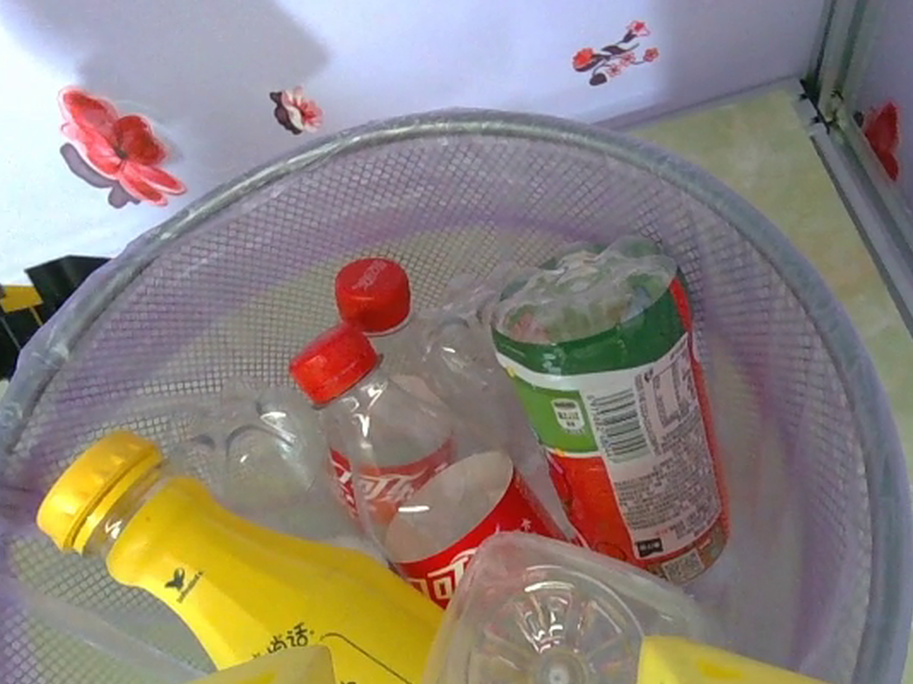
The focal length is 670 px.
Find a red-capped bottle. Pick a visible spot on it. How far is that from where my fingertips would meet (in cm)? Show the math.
Where the fingertips would meet: pixel (485, 672), depth ≈ 9.3 cm
Red-capped bottle: pixel (424, 483), depth ≈ 25.8 cm
Forward = object depth − fingertip depth = 25.8 − 9.3 = 16.5 cm
Right of the fingertips ≈ -2.0 cm
Down from the fingertips ≈ -0.9 cm
Straight-line distance = √(forward² + right² + down²) = √(16.5² + (-2.0)² + (-0.9)²) = 16.6 cm
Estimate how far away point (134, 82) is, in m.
0.509
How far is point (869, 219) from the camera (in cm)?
49.7
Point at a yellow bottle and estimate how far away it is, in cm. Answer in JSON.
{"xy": [257, 590], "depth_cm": 21.2}
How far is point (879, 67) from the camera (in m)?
0.518
